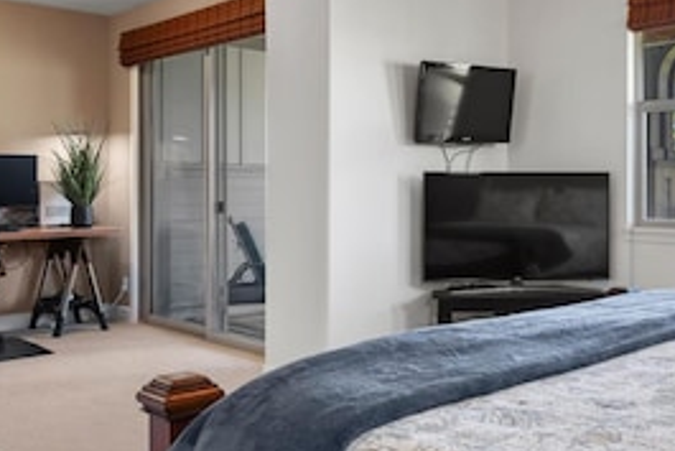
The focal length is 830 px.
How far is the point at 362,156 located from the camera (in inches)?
178

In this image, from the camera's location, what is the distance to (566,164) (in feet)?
15.8

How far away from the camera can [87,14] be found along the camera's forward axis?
7348 mm

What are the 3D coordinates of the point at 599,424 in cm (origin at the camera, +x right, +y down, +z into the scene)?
(47, 35, 146)

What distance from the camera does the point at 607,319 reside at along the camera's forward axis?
89.6 inches

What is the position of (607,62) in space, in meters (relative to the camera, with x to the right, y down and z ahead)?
(1.54, -0.93, 4.54)

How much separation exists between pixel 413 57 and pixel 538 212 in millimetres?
1134

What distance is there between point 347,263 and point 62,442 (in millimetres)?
1489

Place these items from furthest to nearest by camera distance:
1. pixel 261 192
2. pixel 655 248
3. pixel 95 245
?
pixel 95 245
pixel 261 192
pixel 655 248

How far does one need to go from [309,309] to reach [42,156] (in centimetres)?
356

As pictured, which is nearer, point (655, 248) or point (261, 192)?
point (655, 248)

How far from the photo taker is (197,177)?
666 cm

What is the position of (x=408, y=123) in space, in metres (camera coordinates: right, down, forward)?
(0.41, -0.58, 4.70)

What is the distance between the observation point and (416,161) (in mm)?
4765

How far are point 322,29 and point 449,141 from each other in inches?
38.8

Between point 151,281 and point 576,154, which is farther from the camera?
point 151,281

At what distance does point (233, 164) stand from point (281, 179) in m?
1.74

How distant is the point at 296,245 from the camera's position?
462cm

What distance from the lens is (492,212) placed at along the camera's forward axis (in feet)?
15.2

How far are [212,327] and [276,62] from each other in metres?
2.41

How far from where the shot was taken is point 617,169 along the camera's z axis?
14.8ft

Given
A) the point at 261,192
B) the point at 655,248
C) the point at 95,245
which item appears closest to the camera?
the point at 655,248
